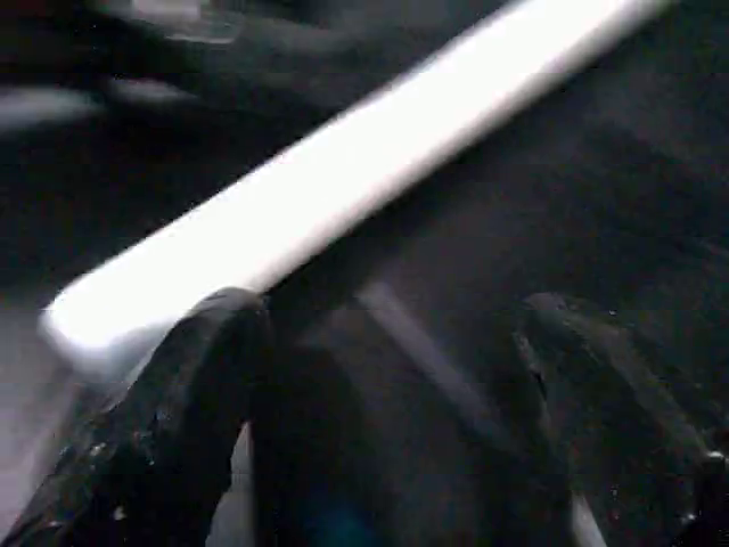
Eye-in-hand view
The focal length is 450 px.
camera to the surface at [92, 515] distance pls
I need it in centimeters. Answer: I'd estimate 4.5 centimeters.
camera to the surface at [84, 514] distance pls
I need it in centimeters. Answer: I'd estimate 4.5 centimeters.
